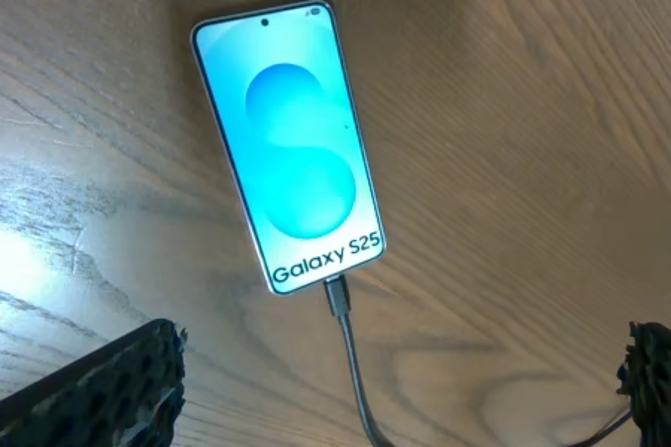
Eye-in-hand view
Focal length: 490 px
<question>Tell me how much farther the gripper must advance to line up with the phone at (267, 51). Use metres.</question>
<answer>approximately 0.167 metres</answer>
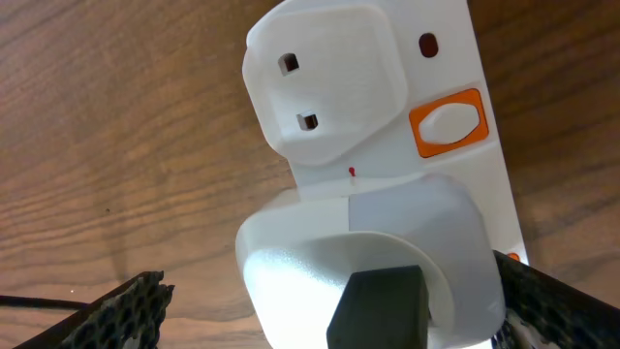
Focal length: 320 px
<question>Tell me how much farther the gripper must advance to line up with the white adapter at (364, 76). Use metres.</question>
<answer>approximately 0.021 metres</answer>
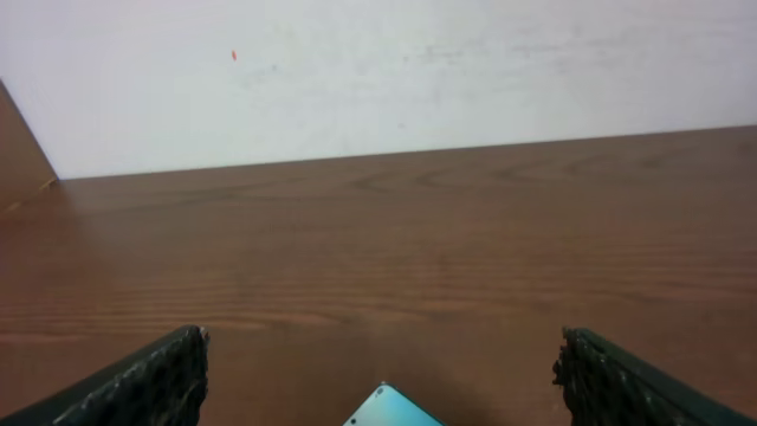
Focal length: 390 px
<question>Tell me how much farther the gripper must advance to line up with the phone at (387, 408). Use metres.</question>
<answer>approximately 0.095 metres</answer>
